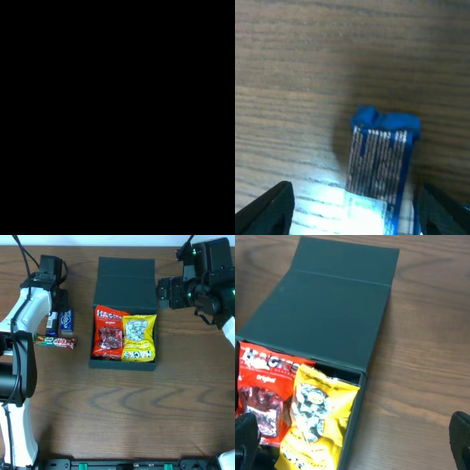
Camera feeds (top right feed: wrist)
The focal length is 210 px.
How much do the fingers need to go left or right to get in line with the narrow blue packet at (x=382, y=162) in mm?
Right 15 millimetres
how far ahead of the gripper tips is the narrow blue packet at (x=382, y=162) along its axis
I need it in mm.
19 millimetres
